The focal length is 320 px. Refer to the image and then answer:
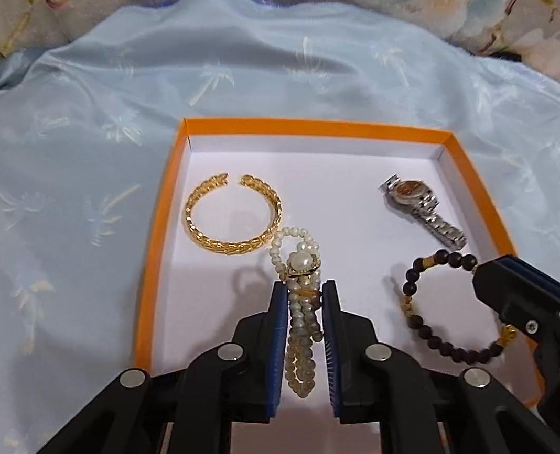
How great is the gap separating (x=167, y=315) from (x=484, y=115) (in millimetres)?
309

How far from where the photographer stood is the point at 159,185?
21.3cm

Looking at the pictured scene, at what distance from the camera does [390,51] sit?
0.259 meters

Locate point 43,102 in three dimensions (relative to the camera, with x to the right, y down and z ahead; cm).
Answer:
(-23.9, -11.7, 24.0)

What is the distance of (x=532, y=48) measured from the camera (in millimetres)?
306

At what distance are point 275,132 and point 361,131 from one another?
0.205 ft

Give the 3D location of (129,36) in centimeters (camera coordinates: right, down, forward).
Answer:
(-14.6, -17.6, 24.2)

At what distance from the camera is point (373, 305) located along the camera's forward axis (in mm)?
171

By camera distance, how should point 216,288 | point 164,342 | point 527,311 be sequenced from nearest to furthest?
1. point 527,311
2. point 164,342
3. point 216,288

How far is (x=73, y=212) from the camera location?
191 mm

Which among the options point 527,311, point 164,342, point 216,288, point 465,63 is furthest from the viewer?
point 465,63

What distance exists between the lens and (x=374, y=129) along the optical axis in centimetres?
22.0

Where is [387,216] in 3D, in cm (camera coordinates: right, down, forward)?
(7.2, -0.7, 20.8)

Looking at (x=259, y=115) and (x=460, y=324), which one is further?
(x=259, y=115)

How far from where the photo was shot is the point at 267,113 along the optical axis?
25.1cm

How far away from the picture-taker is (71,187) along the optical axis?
0.660ft

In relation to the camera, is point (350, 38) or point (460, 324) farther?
point (350, 38)

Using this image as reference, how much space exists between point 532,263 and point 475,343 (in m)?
0.092

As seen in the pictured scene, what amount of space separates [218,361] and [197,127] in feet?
0.574

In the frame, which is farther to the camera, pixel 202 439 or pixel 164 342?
pixel 164 342

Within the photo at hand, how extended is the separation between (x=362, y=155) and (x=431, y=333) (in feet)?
0.463

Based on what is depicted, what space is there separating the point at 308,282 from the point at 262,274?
0.055 m

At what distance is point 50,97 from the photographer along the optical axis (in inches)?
9.59
